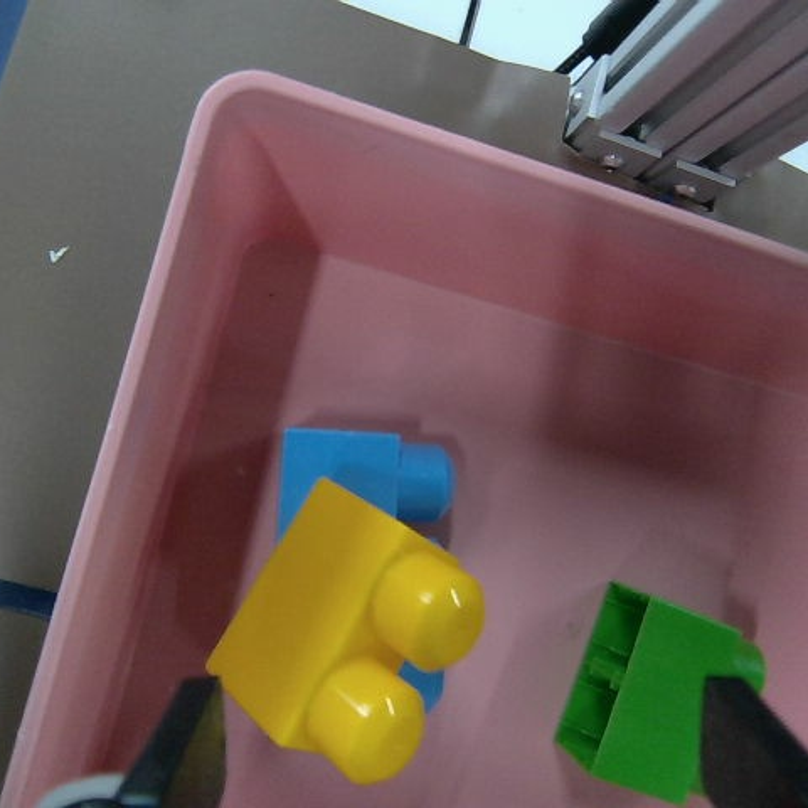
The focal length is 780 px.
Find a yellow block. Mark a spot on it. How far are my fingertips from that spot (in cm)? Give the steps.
Where the fingertips would meet: pixel (469, 687), depth: about 16.0 cm
Yellow block: pixel (354, 596), depth: about 20.2 cm
Ahead = object depth - fingertip depth = 20.2 - 16.0 = 4.2 cm
Right of the fingertips: about -2.6 cm
Down from the fingertips: about -0.8 cm
Total distance = sqrt(ahead^2 + right^2 + down^2) = sqrt(4.2^2 + (-2.6)^2 + (-0.8)^2) = 5.0 cm
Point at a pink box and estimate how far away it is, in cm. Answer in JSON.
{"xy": [682, 408], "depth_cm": 31.1}
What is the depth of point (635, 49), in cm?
26.4
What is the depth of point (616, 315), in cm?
28.0
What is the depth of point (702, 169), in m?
0.29
